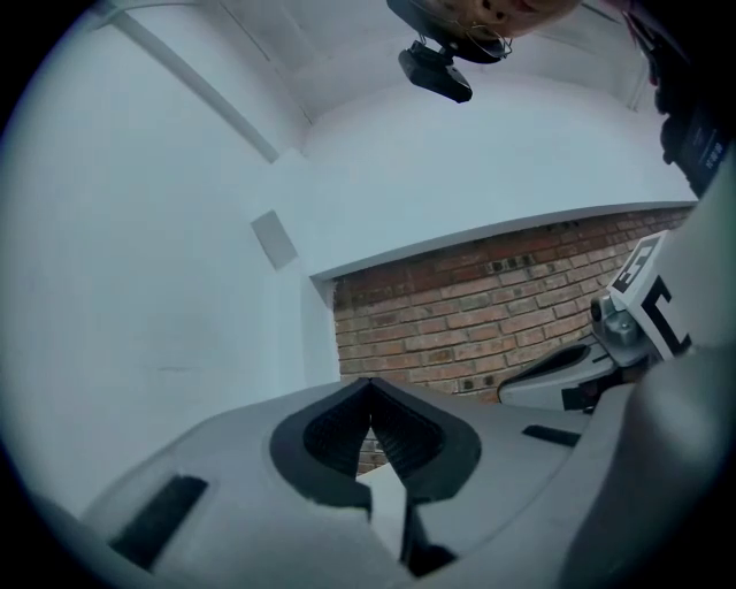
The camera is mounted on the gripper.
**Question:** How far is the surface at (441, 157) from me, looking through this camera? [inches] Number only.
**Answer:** 24.6

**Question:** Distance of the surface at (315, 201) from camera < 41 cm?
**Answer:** No.

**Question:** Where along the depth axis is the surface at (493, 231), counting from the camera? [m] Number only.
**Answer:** 0.548

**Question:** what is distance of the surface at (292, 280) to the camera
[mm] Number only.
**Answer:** 678

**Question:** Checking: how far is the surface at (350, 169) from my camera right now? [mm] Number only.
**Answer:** 787

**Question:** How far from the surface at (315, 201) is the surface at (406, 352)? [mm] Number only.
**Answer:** 833

